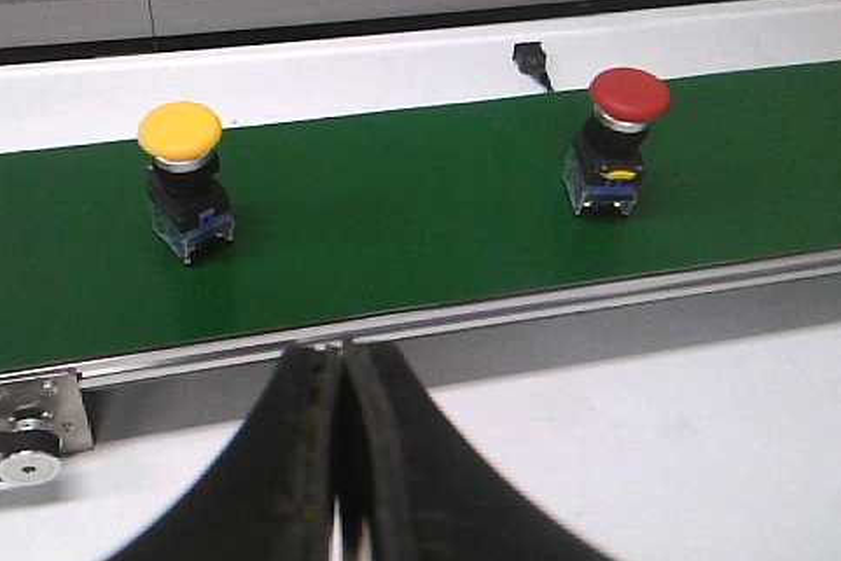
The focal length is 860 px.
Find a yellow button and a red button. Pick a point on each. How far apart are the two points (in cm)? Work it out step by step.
Yellow button: pixel (180, 130), depth ≈ 38.3 cm
Red button: pixel (635, 95), depth ≈ 41.5 cm
Difference in the image plane ≈ 21.4 cm
Depth difference = 41.5 - 38.3 = 3.2 cm
Straight-line distance = sqrt(difference in the image plane^2 + depth difference^2) = sqrt(21.4^2 + 3.2^2) = 21.6 cm
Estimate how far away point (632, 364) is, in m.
0.47
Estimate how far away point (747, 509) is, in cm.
41.8
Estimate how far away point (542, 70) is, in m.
0.66
